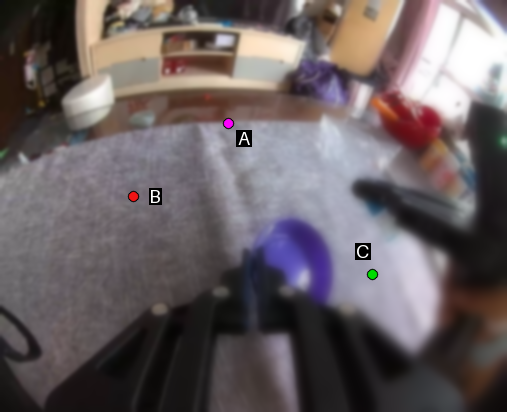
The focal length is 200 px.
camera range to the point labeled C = 176mm
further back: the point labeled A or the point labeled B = The point labeled A
